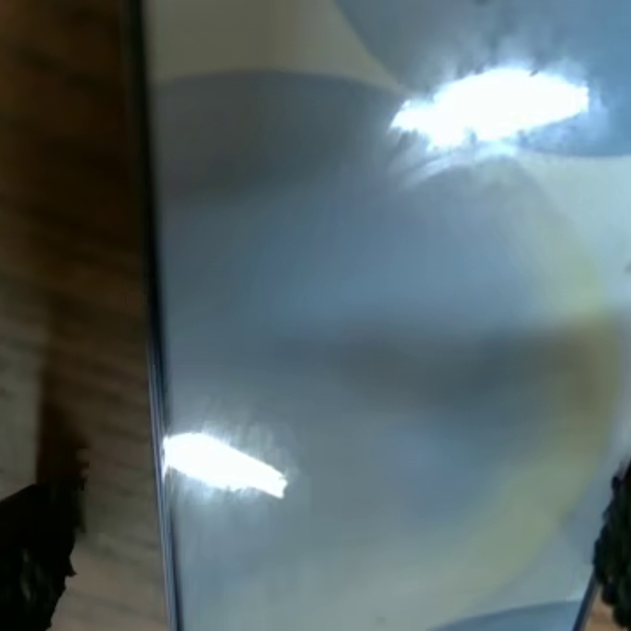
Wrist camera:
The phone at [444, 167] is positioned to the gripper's right.
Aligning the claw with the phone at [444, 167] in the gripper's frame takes 0.6 inches to the right and 2.2 inches up.
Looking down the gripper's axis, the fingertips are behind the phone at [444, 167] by 0.4 inches.
